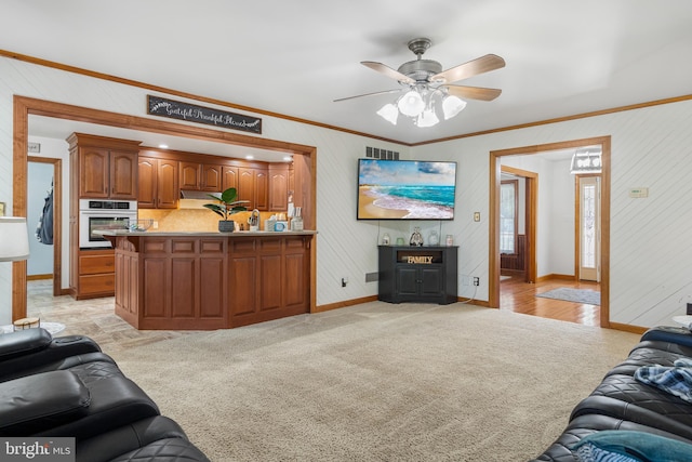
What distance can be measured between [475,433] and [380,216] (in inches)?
152

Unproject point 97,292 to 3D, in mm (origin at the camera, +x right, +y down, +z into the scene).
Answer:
(-3968, 986, 6168)

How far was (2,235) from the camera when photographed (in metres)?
2.28

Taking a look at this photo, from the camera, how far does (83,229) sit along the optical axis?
6035 mm

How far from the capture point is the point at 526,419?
238 cm

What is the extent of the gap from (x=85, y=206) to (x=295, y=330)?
13.7 feet

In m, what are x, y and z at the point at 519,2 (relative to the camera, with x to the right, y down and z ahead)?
(1.08, -1.42, 2.41)

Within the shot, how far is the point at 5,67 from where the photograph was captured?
315 cm

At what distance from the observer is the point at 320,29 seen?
2.77 metres

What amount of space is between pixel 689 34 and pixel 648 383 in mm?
2586

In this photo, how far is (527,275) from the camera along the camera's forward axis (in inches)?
316

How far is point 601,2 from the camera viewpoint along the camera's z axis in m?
2.40

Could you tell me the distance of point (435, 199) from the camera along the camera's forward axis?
19.3ft

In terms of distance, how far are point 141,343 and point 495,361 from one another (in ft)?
11.1

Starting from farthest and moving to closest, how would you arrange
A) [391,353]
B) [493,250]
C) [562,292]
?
[562,292] > [493,250] > [391,353]

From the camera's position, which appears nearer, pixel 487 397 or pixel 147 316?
pixel 487 397

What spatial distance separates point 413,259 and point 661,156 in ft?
10.5

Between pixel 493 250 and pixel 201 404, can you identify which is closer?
pixel 201 404

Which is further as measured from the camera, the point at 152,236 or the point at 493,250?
the point at 493,250

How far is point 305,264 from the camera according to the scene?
17.0ft

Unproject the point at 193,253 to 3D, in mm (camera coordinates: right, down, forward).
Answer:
(-1712, 254, 4316)

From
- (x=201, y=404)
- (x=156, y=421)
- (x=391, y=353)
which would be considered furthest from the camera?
(x=391, y=353)

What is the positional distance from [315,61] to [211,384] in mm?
2721
